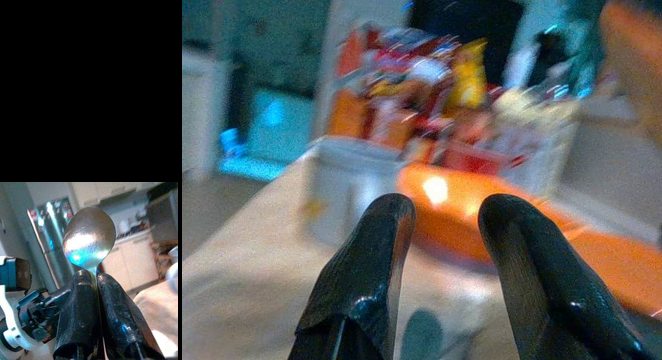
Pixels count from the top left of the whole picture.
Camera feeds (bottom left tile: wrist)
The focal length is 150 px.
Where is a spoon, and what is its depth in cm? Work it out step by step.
Location: (89, 238)
Edges: (72, 263), (105, 212)
Span in the image = √((105 − 72)² + (263 − 212)²) = 61 px
True span ≈ 5.0 cm
Depth = focal length × true span ÷ span in the image = 150 × 5.0 ÷ 61 = 12.3 cm
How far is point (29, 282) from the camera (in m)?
0.193
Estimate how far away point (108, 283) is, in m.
0.078
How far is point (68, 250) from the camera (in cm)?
12.1
